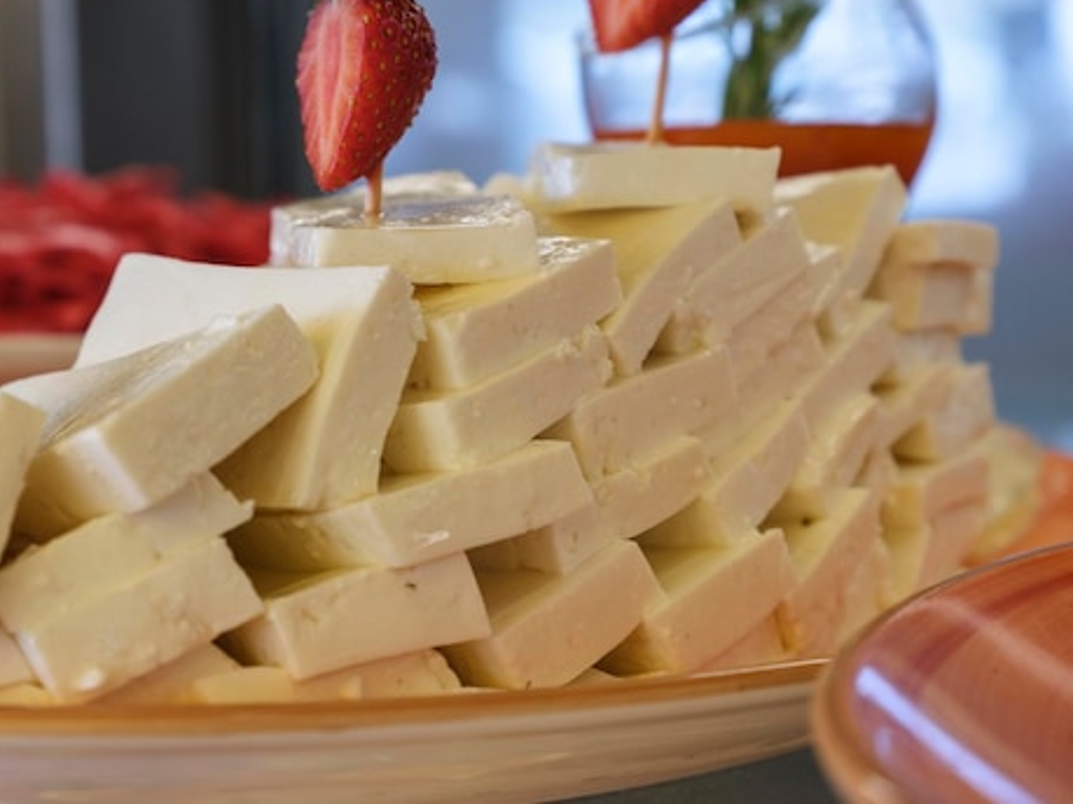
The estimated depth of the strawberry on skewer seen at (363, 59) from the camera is 59 cm.
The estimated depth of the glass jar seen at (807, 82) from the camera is 82 cm.
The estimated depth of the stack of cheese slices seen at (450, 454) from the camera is 56 cm.
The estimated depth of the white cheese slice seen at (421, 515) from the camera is 55 cm.
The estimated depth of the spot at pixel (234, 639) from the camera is 55 cm.
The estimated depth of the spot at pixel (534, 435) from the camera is 58 cm.
